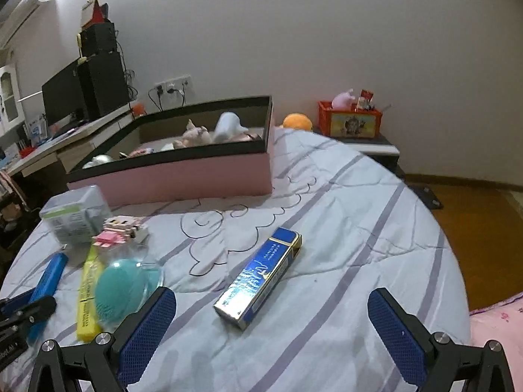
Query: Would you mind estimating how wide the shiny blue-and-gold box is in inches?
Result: 0.9 inches
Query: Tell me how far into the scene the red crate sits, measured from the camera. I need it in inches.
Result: 40.6 inches
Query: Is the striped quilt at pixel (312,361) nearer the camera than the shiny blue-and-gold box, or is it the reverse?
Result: The striped quilt
